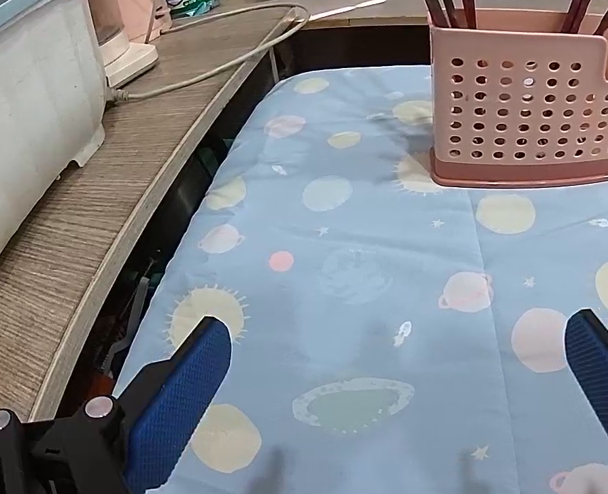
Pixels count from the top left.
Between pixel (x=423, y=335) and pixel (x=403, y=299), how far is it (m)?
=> about 0.032m
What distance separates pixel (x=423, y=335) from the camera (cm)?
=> about 26.9cm
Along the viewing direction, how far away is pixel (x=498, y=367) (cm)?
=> about 23.9cm
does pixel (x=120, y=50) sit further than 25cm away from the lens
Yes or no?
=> yes
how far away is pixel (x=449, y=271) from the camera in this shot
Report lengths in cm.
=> about 29.6cm
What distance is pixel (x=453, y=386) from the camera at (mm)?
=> about 240mm
